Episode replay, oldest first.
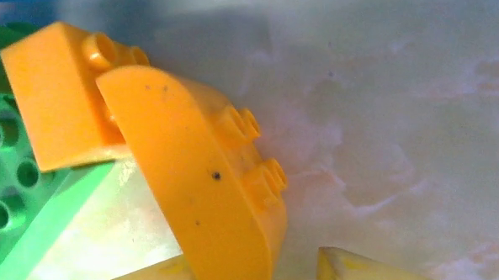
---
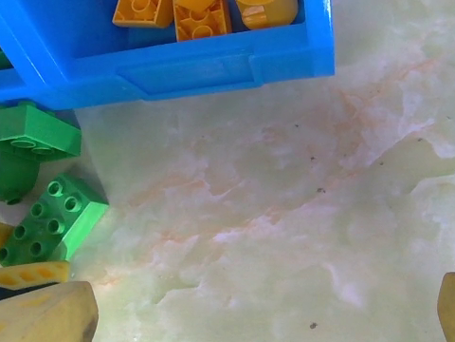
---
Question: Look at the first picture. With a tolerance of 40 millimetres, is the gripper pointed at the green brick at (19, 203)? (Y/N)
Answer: N

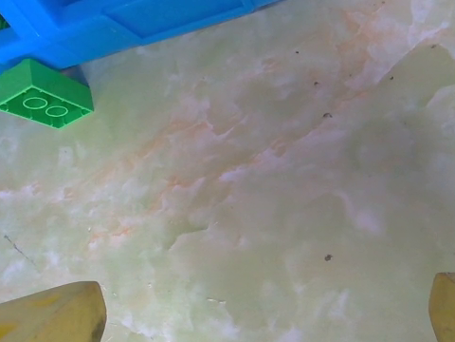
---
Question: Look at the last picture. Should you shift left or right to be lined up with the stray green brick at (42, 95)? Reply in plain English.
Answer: It's left for the stray green brick at (42, 95).

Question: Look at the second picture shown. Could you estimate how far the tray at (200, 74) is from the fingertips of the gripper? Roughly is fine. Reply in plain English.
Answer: 136 millimetres, roughly.

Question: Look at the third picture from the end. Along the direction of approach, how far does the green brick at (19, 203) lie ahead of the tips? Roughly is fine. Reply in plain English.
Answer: 7 millimetres.

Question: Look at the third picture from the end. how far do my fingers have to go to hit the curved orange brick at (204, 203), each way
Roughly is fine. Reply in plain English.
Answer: Should be 13 millimetres left, 29 millimetres up and 11 millimetres back.

